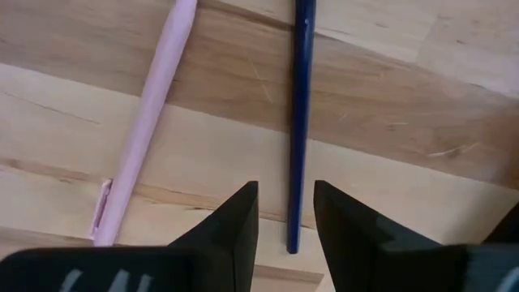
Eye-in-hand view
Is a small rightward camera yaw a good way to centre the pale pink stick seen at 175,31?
no

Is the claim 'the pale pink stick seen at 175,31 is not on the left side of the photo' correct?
no

